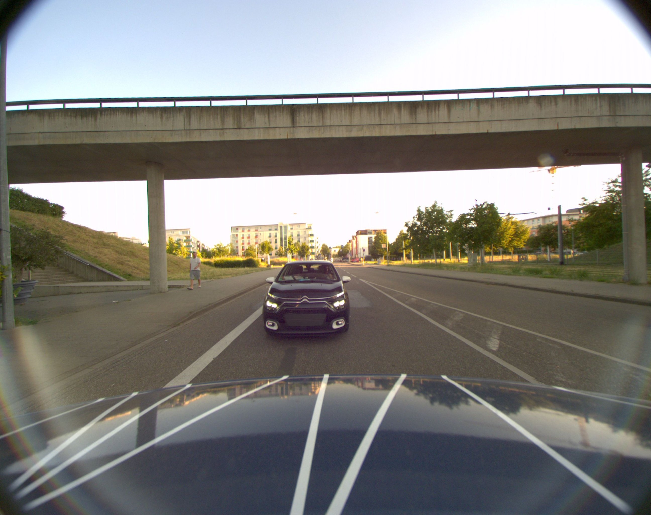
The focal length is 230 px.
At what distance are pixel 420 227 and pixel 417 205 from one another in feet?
10.0

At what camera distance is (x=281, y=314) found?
13.0 ft

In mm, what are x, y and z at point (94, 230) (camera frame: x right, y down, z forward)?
(-22398, -2870, 22031)

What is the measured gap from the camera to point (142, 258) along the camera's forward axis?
2118 cm

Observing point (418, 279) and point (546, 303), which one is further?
point (418, 279)

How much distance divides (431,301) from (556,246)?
31.3 m

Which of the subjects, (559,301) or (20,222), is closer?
(559,301)

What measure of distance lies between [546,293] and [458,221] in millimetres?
11680

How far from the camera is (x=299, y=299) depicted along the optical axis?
13.8 feet

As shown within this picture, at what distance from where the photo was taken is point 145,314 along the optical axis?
21.3ft

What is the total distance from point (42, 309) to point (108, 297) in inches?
80.2

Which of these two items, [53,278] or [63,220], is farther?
[63,220]

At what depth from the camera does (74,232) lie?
18.8m

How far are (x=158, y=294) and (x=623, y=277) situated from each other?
20138 mm

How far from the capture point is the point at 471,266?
21062 mm

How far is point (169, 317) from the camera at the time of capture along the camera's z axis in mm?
6187

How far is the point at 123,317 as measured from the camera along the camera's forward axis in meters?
6.27

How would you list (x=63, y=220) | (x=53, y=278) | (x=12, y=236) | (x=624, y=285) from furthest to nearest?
(x=63, y=220) → (x=53, y=278) → (x=624, y=285) → (x=12, y=236)

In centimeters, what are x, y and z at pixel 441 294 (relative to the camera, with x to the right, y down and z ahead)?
(486, 144, 970)

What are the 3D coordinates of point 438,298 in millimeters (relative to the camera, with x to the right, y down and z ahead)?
(4299, 1479, 8774)

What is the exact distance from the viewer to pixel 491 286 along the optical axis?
1211 centimetres

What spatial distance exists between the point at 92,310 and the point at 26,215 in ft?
62.8

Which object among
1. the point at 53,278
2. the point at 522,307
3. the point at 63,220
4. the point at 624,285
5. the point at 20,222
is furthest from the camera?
the point at 63,220
